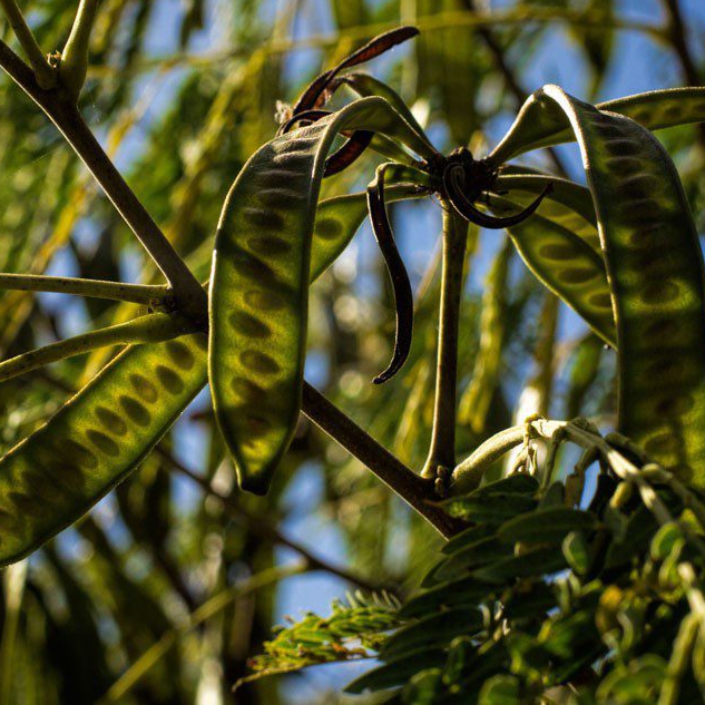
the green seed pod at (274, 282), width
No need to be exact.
roughly 2 cm
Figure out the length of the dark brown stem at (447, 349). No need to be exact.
roughly 6 cm
